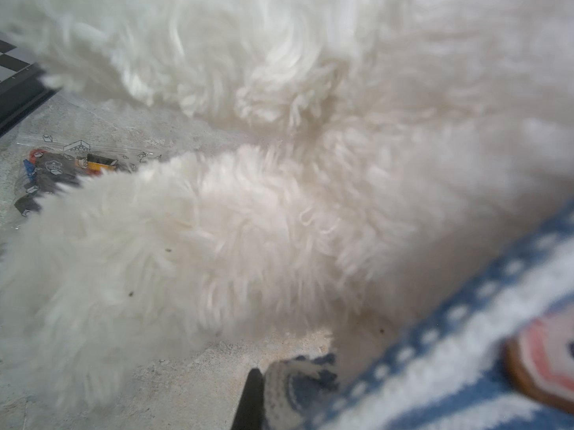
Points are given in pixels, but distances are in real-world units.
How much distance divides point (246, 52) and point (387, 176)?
4.3cm

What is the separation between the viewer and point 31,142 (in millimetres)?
282

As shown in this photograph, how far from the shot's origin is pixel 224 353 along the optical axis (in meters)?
0.23

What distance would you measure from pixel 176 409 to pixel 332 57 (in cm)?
23.4

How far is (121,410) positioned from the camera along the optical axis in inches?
6.80

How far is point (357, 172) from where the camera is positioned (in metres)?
0.07

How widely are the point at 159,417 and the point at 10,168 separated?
0.898 feet

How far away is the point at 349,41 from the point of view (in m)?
0.06

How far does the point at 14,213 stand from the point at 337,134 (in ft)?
1.00

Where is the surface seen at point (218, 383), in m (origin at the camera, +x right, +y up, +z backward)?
(-0.059, -0.134, -0.214)

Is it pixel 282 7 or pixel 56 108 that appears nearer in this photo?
pixel 282 7

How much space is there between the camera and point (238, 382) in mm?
223

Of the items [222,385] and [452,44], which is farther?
[222,385]

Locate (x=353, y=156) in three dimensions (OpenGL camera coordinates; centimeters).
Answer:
(1.6, 1.4, -7.0)

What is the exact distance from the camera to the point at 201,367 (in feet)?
0.71

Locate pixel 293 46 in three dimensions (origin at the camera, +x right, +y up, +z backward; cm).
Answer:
(0.1, 3.6, -6.3)

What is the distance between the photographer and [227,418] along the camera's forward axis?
20.1 centimetres

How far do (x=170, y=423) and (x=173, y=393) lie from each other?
0.02m

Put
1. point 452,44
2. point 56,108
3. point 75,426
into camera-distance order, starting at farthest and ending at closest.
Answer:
1. point 56,108
2. point 75,426
3. point 452,44

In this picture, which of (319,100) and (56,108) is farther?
(56,108)

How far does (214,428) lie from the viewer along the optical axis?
193 mm

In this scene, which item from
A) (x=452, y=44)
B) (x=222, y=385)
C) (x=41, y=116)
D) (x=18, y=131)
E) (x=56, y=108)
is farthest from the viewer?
(x=56, y=108)
